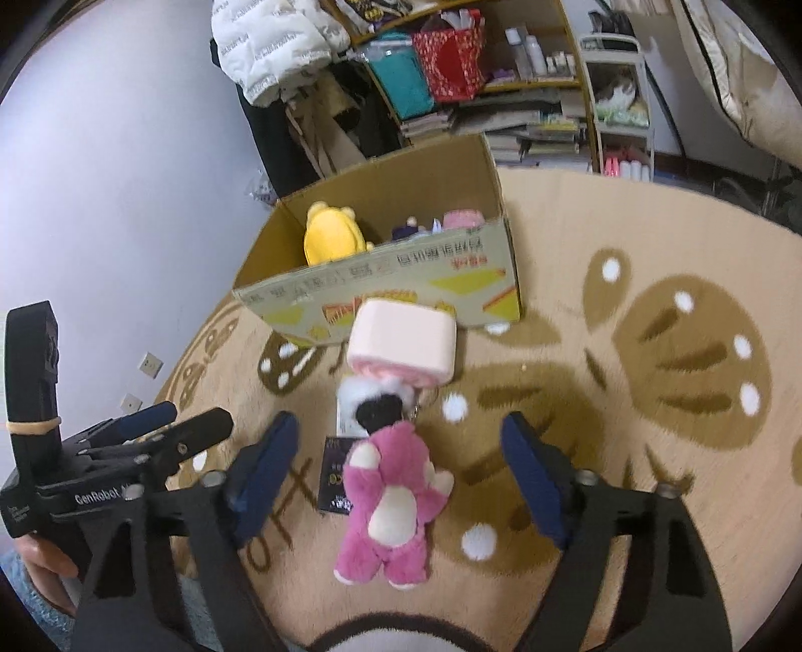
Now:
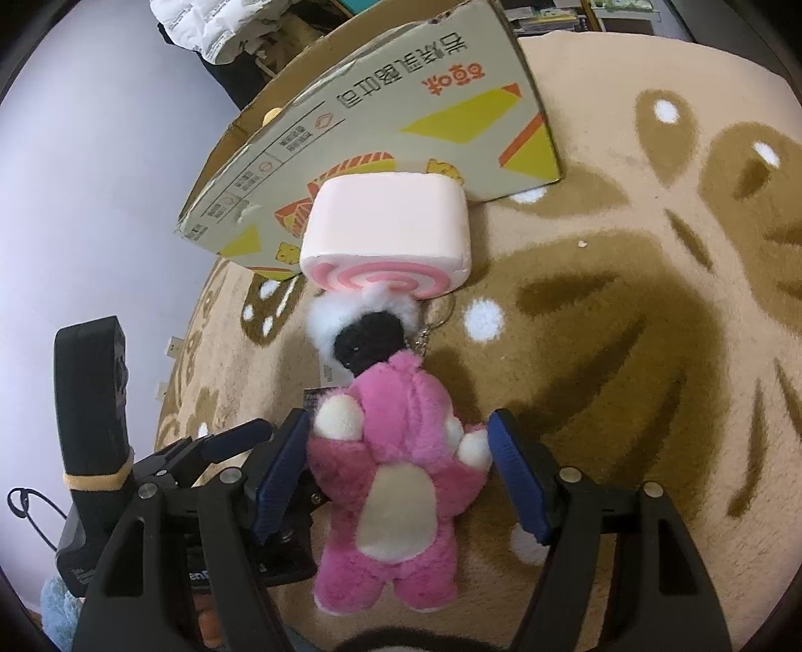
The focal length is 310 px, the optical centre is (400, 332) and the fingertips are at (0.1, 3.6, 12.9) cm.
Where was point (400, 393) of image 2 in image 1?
[402, 445]
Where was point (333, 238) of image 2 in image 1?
[372, 345]
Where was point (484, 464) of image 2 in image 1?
[446, 492]
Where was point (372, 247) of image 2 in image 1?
[396, 356]
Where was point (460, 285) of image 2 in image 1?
[443, 384]
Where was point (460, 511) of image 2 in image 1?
[430, 520]
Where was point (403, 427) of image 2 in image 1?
[402, 464]
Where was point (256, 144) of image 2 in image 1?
[333, 266]
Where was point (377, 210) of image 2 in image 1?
[403, 332]
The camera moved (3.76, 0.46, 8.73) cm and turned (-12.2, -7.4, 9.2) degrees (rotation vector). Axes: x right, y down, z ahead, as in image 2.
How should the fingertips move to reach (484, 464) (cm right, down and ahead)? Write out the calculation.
Same point in image 1: (446, 492)
Lens distortion: too large to triangulate
Depth by eye ≈ 11.6 cm
Right of the camera ≈ 3.5 cm
Down from the camera ≈ 5.4 cm
Offset = (right, down, depth) − fingertips = (3.5, 5.4, 11.6) − (0.1, 3.6, 12.9) = (3.4, 1.8, -1.3) cm
Between the fingers? maybe
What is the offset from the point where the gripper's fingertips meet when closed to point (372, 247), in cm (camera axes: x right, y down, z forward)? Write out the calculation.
Same point in image 1: (396, 356)
Lens distortion: small
With the camera's turn undone = (396, 356) rotated by (12.2, 7.4, -9.2) degrees = (435, 287)
Disparity in x = 435 − 372 = 63 px
Pixels from centre = 435 − 400 = 35 px
Depth = (focal length × move right − pixels from centre × move ahead) ÷ disparity = (310 × 3.76 − 35 × 8.73) ÷ 63 = (1165.6 − 305.55) ÷ 63 = 860.05 ÷ 63 = 13.7 cm
Right of the camera ≈ -1.3 cm
Down from the camera ≈ -3.9 cm
Offset = (right, down, depth) − fingertips = (-1.3, -3.9, 13.7) − (0.1, 3.6, 12.9) = (-1.4, -7.5, 0.8) cm
Between the fingers? no
